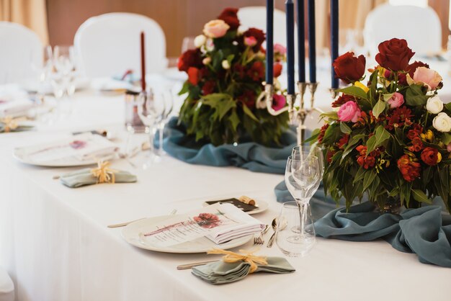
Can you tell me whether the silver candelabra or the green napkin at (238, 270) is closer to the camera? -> the green napkin
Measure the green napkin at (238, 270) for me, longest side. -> 0.6 ft
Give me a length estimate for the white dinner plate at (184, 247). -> 0.8 ft
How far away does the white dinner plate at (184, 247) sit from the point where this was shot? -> 6.6 ft
